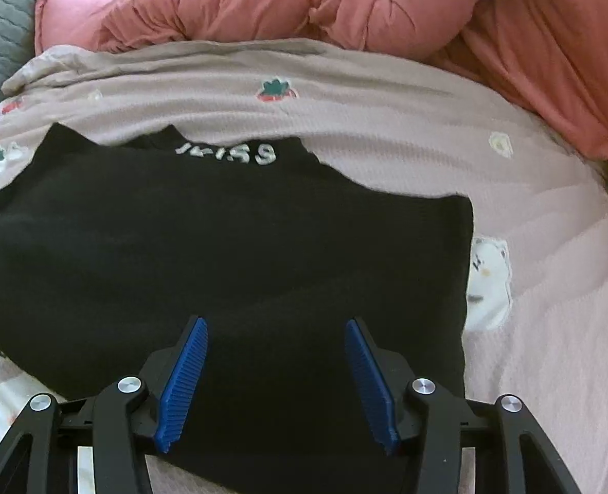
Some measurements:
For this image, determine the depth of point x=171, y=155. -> The range from the camera to point x=171, y=155 is 0.260 m.
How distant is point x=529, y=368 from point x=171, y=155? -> The distance separating point x=171, y=155 and point x=529, y=368 is roughly 0.329 m.
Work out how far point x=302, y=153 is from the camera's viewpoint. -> Measured from the camera, point x=302, y=153 is 0.267 m away.
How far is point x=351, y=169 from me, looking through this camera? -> The z-distance from the camera to point x=351, y=169 is 0.266 m.
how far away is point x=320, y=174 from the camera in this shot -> Seen from the camera, point x=320, y=174 lies at a depth of 0.254 m.
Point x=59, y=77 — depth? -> From where the picture was taken, point x=59, y=77 is about 0.432 m away.
